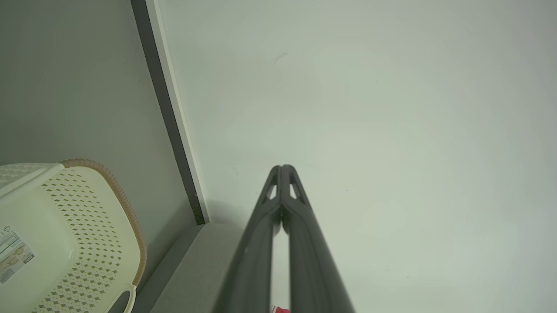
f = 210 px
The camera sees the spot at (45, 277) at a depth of 352 mm.
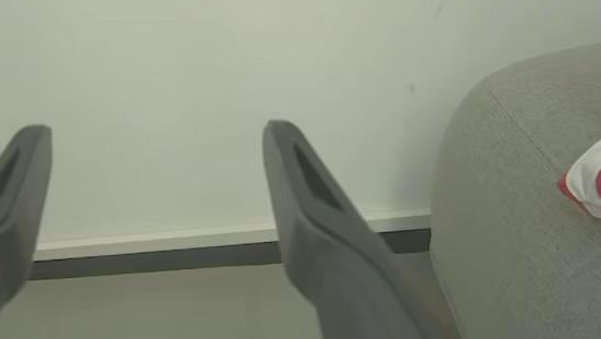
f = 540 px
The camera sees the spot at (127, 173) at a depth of 710 mm.
